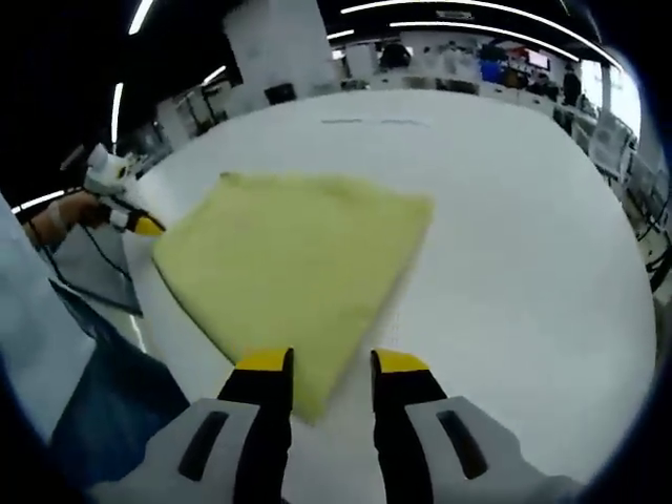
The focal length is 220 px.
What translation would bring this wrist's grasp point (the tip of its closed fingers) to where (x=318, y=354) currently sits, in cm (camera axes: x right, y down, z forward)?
(-2.0, 1.0, 0.5)

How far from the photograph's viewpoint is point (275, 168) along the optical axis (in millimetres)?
366

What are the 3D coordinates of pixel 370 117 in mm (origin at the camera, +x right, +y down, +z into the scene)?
(97, -343, 485)

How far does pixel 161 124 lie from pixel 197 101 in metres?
1.20

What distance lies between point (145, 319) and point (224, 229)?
0.518 ft

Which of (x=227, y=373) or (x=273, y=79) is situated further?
(x=273, y=79)

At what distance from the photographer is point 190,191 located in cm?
43.6

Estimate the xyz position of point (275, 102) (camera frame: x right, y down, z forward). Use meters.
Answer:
(-0.711, -1.903, 2.300)

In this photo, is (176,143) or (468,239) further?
(176,143)

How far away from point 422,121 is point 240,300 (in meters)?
0.49

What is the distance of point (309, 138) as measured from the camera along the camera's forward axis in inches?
17.79

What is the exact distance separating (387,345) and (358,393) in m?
0.04

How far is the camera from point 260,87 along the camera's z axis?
8.097 ft

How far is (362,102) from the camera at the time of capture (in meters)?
0.66

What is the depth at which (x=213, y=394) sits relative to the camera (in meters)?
0.12

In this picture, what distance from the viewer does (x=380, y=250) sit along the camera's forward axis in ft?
0.59

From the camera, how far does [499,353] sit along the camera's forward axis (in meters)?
0.10

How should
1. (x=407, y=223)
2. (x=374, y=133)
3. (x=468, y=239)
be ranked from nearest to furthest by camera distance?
(x=468, y=239), (x=407, y=223), (x=374, y=133)

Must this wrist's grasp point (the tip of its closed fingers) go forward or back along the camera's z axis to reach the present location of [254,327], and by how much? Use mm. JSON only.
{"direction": "forward", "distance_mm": 29}

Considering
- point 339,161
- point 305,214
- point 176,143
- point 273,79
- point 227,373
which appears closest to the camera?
point 227,373

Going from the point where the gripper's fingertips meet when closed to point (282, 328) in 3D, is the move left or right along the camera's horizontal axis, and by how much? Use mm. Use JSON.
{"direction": "left", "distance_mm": 46}

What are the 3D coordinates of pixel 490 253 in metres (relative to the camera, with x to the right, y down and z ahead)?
(0.132, 0.001, 0.151)

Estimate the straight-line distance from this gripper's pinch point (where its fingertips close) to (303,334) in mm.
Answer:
35

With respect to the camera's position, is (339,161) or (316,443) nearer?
(316,443)

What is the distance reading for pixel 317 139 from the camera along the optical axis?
43.0 cm

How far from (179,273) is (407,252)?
257 mm

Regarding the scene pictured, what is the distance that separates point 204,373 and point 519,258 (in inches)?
10.73
